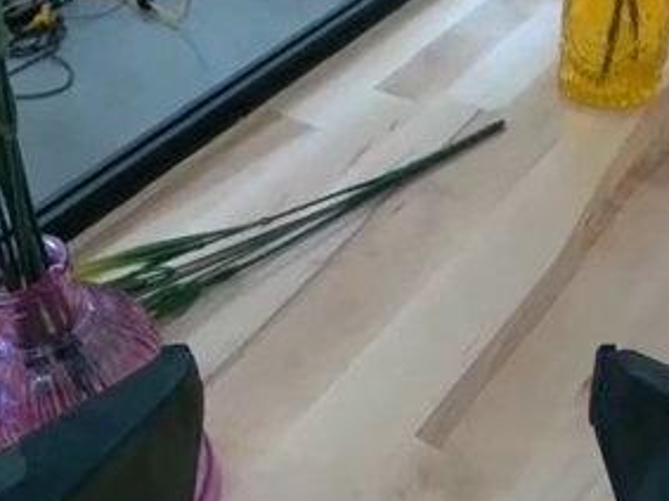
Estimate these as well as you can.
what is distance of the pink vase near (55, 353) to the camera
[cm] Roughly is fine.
That's 23 centimetres.

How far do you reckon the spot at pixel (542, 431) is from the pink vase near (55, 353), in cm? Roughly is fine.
The distance is about 19 centimetres.

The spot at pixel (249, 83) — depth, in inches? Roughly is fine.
Roughly 20 inches from the viewpoint.

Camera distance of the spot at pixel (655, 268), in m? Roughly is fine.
Maybe 0.36 metres.

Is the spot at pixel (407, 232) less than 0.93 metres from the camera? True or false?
true

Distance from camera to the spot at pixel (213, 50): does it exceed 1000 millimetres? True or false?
true

